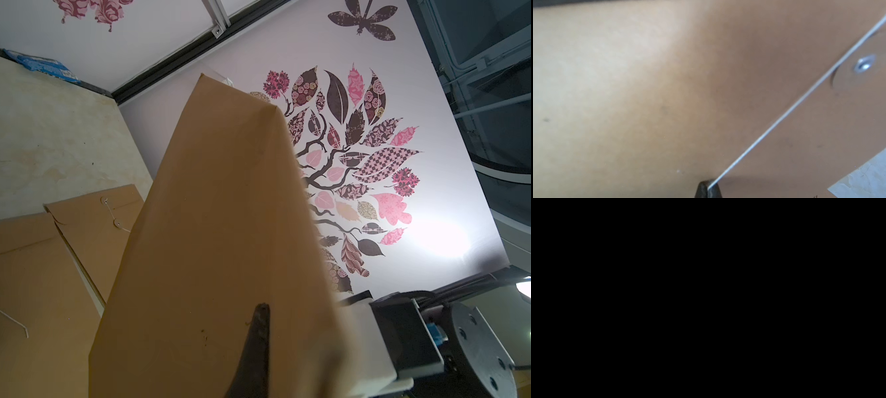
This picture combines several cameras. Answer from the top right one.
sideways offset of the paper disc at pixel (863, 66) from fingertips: right 2.4 in
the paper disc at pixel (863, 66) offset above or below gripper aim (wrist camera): up 2.8 in
